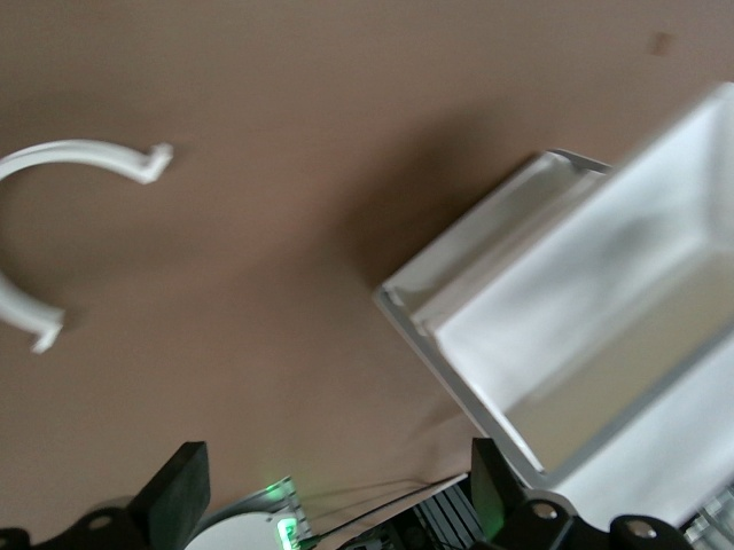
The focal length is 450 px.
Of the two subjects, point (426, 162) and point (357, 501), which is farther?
point (357, 501)

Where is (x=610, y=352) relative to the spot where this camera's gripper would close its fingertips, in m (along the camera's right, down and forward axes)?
(0.207, -0.003, 0.197)

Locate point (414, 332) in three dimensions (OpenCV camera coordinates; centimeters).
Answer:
(4.6, 5.5, 46.4)

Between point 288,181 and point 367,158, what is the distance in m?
0.081

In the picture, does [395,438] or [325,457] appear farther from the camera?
[395,438]

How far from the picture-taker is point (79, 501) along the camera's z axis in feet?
1.601

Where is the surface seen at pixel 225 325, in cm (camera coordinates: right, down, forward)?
(-15.0, 4.7, 45.8)

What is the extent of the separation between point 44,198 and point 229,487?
425 millimetres

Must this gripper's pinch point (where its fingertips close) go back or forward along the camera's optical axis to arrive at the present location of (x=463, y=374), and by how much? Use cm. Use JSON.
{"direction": "forward", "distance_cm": 24.6}

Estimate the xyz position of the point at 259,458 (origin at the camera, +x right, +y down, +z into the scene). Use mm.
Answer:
(-146, 236, 582)

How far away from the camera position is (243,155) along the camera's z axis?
381 mm

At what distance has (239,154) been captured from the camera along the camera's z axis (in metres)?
0.379

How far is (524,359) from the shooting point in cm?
41.4

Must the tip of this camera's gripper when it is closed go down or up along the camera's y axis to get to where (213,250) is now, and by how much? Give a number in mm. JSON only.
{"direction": "up", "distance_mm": 90}

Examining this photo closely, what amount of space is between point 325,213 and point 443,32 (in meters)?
0.199

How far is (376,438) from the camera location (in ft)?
2.212

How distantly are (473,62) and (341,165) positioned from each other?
6.46 inches

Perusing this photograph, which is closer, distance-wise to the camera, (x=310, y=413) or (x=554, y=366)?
(x=554, y=366)

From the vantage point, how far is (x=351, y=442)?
2.138 feet

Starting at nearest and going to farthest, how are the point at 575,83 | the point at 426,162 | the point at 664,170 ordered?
1. the point at 664,170
2. the point at 426,162
3. the point at 575,83

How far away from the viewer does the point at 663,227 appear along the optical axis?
40.5cm

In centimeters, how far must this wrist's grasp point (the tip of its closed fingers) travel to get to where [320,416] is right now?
44.9

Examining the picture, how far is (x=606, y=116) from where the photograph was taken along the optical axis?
0.542 meters

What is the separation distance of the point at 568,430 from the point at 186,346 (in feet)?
1.179

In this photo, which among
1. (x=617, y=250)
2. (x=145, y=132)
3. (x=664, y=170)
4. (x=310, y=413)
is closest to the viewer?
(x=145, y=132)

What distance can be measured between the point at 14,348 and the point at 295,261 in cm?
25.4

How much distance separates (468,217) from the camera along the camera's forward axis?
51.2cm
